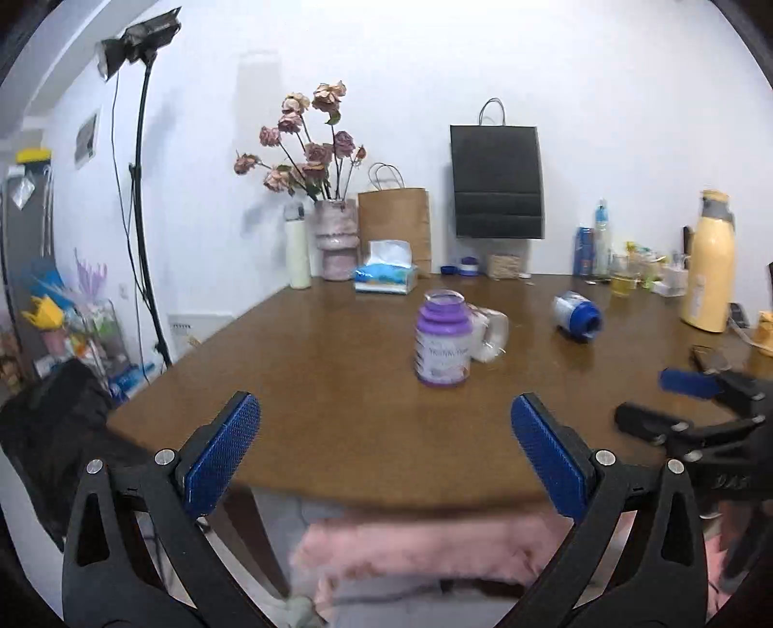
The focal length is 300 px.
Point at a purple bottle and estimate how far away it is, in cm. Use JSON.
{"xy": [444, 328], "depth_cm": 31.0}
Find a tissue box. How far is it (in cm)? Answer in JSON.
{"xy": [371, 278], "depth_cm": 70.9}
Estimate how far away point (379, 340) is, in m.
0.46
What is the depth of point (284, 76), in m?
0.76
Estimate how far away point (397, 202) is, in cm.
82.8
